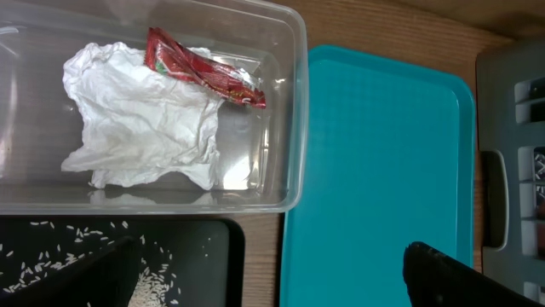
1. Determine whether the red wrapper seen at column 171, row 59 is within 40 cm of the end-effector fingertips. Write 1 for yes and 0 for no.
1
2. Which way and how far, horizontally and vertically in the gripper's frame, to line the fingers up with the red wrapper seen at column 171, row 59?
10.4 cm left, 3.6 cm up
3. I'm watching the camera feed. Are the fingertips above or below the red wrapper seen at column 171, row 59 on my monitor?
below
